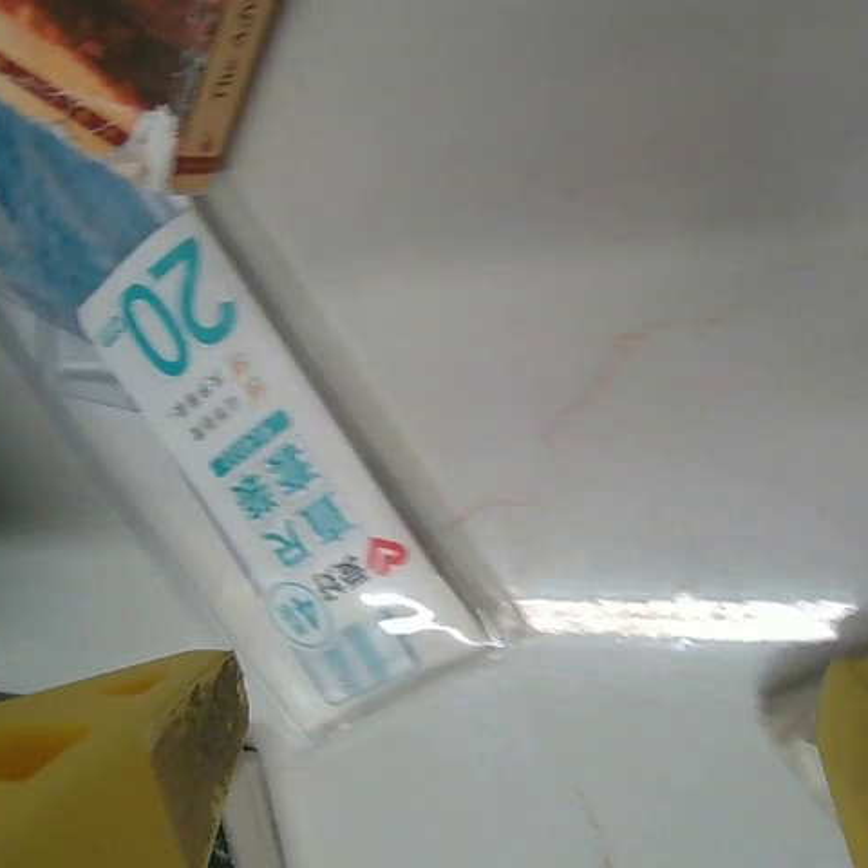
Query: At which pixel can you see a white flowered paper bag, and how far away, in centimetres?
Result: I can't tell, because I don't see any white flowered paper bag.
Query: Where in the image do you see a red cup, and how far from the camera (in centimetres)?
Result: I can't see the red cup here.
